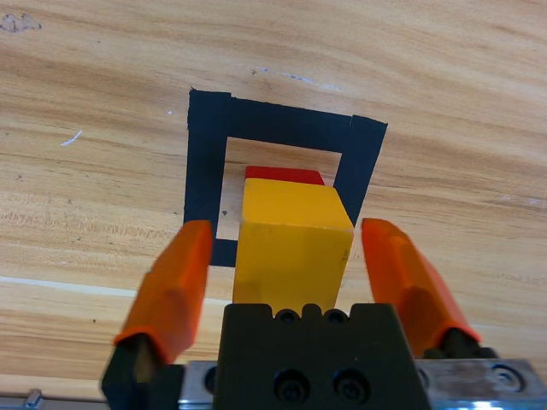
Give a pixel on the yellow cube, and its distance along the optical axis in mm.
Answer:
[291, 243], 112 mm

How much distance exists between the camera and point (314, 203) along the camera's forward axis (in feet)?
0.41

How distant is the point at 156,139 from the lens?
174 mm

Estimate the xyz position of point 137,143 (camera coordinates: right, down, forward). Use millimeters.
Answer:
(-71, -36, 174)

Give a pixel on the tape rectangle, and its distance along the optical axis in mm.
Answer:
[201,154], 178 mm

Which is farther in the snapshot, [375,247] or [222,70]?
[222,70]

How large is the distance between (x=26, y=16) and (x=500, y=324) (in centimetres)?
34.1

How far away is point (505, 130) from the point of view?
0.591ft

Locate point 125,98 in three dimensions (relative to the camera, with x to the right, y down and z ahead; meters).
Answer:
(-0.073, -0.056, 0.164)

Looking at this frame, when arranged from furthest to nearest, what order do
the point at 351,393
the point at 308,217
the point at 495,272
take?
the point at 495,272 > the point at 308,217 > the point at 351,393

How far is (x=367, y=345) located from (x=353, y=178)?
129 millimetres

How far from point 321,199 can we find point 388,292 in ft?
0.14

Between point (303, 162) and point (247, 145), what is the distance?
3.2 cm

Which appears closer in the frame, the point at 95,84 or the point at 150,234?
the point at 95,84

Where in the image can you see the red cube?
(283, 175)

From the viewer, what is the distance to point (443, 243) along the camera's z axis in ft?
0.69

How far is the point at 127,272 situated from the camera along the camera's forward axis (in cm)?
20.9

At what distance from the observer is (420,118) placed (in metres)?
0.17

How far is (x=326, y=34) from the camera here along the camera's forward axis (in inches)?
6.12

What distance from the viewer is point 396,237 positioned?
0.410ft
